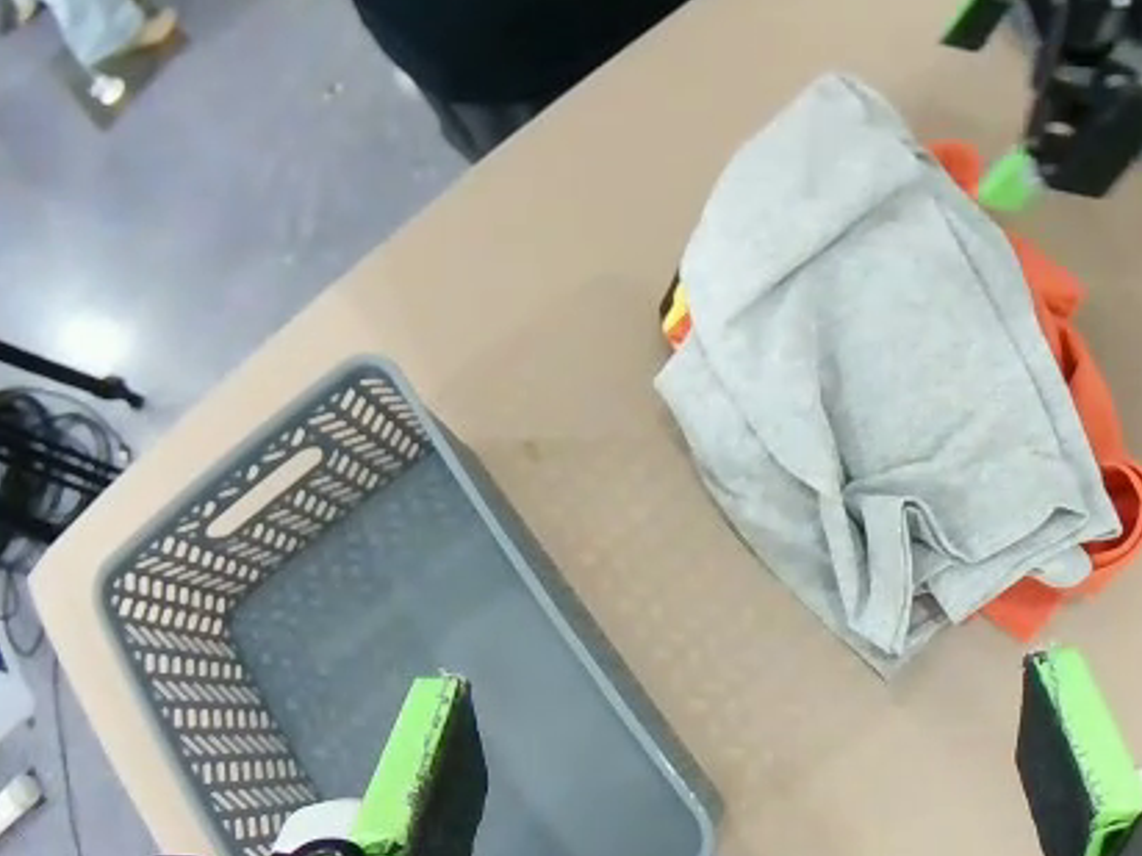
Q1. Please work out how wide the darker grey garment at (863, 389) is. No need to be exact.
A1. 0.19 meters

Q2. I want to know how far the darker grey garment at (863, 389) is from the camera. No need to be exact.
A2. 0.50 meters

